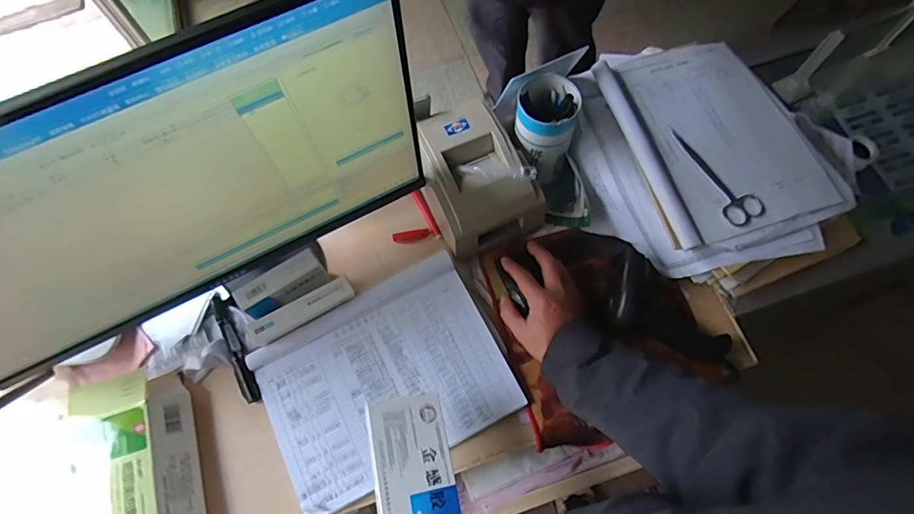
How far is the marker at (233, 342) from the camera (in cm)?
61.8
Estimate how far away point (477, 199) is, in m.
0.600
